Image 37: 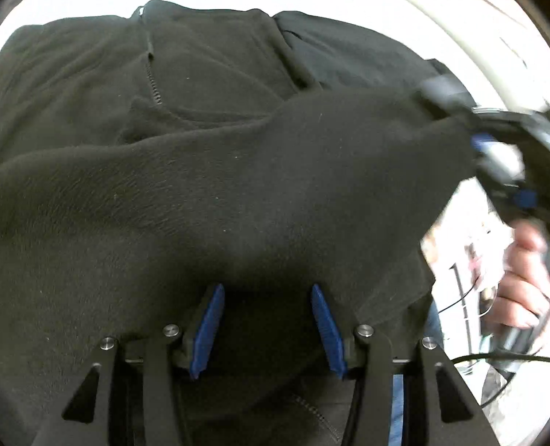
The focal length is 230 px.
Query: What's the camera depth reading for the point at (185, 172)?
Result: 124 mm.
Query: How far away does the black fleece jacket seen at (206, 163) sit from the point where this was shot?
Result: 130 mm.
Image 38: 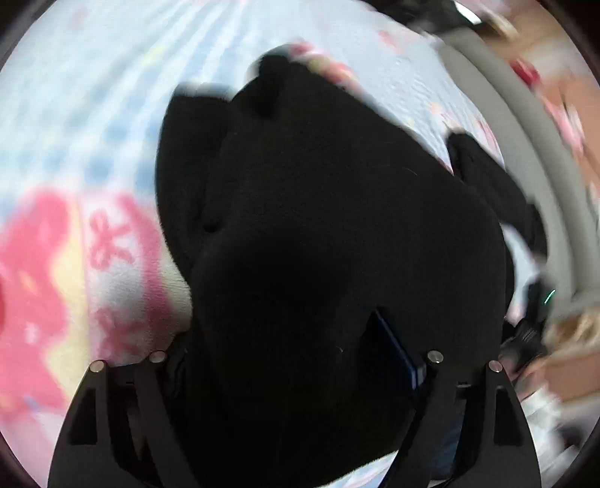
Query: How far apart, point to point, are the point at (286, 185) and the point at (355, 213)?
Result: 43 mm.
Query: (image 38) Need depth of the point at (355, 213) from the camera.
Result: 130 mm.
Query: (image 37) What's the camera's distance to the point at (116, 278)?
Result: 98 mm.
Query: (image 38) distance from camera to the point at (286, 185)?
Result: 118 mm.
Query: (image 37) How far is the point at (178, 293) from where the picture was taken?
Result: 110 mm.
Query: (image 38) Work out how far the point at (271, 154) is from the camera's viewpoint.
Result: 126 mm.
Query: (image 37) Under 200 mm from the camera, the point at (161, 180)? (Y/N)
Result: Y.
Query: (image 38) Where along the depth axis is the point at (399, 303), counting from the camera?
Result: 138 mm.
